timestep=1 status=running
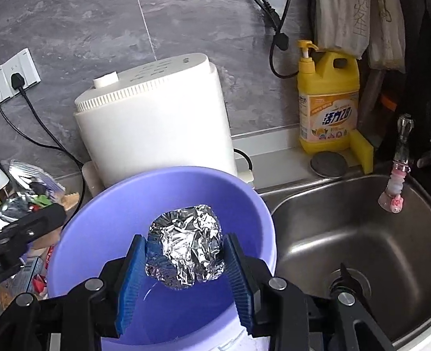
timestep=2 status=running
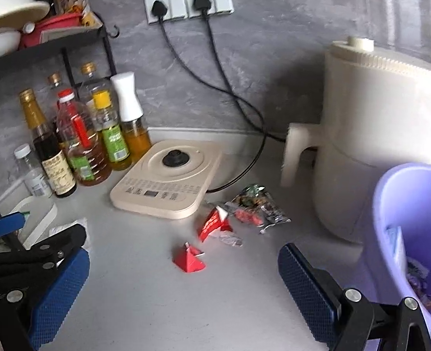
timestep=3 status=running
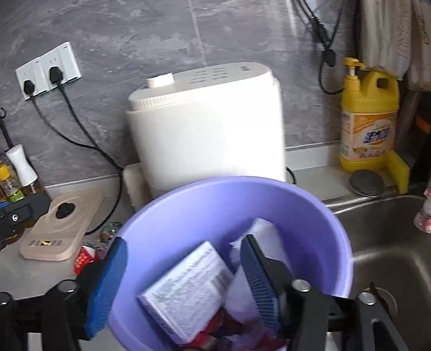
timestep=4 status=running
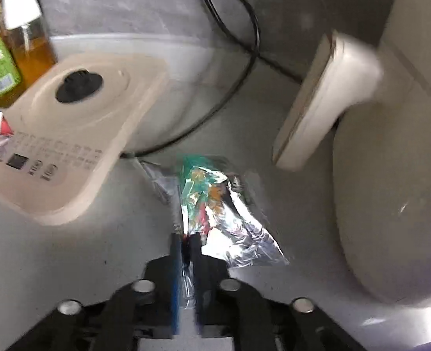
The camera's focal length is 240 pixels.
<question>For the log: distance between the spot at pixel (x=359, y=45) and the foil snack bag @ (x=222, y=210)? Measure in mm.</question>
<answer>125mm.</answer>
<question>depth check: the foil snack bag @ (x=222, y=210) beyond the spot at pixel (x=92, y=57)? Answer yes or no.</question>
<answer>No.</answer>
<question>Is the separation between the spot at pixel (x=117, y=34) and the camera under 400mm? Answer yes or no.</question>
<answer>Yes.</answer>
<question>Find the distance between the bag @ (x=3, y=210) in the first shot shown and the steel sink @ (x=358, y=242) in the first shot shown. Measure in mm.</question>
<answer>615mm.</answer>
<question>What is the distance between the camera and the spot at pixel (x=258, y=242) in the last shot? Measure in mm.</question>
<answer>137mm.</answer>
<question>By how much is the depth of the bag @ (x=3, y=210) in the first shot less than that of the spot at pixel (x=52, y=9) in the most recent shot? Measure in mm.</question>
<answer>94mm.</answer>
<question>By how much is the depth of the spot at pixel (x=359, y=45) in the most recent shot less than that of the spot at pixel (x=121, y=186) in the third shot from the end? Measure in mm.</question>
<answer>324mm.</answer>
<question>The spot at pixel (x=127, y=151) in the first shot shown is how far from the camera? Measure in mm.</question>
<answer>270mm.</answer>
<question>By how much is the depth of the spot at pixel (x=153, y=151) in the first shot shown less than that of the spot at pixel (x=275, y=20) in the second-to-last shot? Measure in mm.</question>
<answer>108mm.</answer>
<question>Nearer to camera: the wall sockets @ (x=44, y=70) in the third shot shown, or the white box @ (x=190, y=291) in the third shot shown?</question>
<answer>The white box.</answer>
